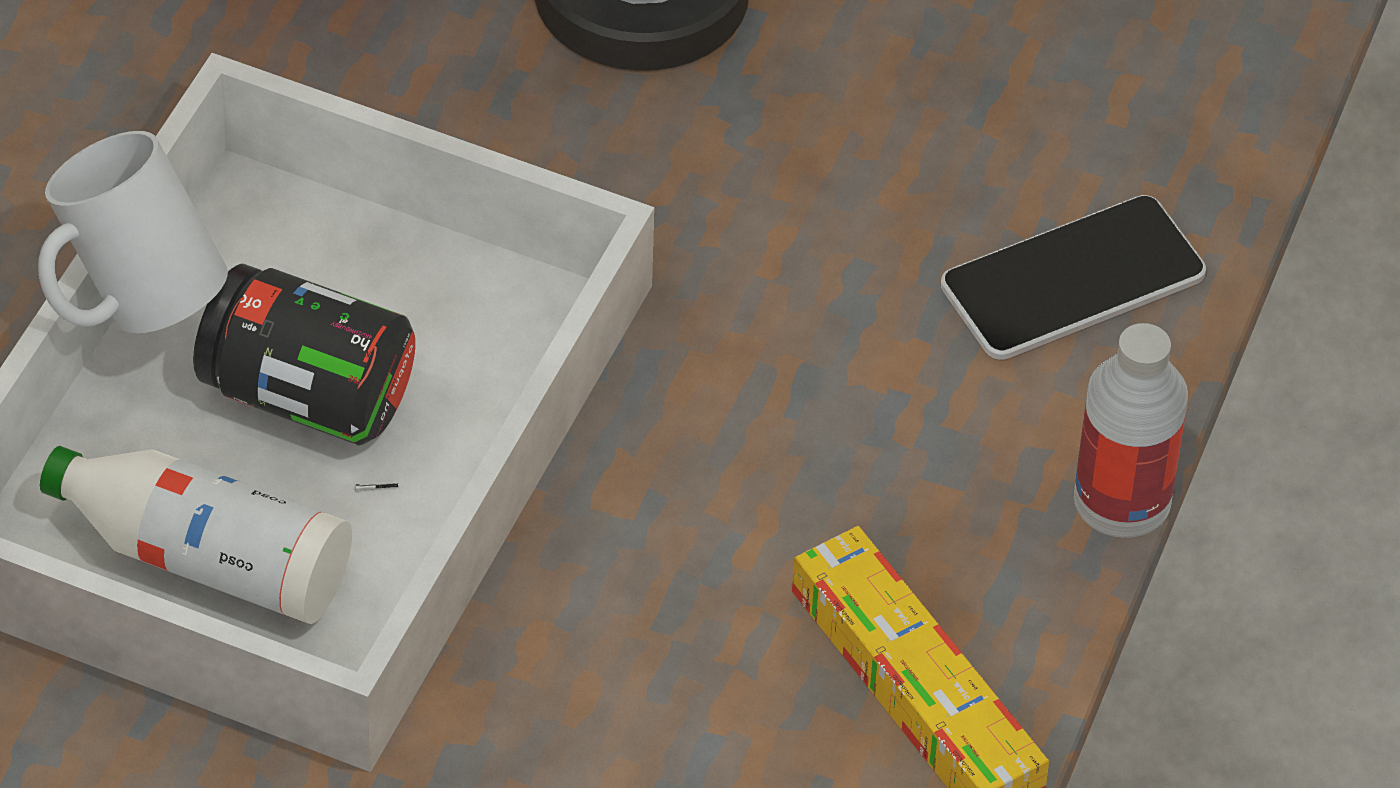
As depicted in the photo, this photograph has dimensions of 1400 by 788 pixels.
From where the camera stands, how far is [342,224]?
3.347 metres

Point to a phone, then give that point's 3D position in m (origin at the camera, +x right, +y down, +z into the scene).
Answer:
[1072, 277], at (0.230, -0.072, 3.329)

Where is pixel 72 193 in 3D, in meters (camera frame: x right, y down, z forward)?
(-0.374, -0.119, 3.207)

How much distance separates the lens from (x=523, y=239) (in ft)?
10.903

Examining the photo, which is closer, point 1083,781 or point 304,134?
point 304,134

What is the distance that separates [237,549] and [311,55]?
44.3cm

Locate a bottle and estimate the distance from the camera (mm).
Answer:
(1131, 436), 3139 mm

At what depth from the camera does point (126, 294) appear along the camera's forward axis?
10.445 feet

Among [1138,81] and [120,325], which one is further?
[1138,81]

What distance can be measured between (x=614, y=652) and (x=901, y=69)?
49.6cm

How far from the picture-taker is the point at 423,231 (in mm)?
3345

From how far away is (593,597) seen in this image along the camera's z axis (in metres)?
3.176

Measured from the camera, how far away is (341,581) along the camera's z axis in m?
3.175

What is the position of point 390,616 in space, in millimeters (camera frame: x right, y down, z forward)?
(-177, 127, 3071)

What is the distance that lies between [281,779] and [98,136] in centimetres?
50.7

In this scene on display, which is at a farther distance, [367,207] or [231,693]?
[367,207]

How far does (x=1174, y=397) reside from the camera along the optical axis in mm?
3137

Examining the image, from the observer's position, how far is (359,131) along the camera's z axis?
10.864 feet

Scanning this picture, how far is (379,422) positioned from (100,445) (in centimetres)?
16.9
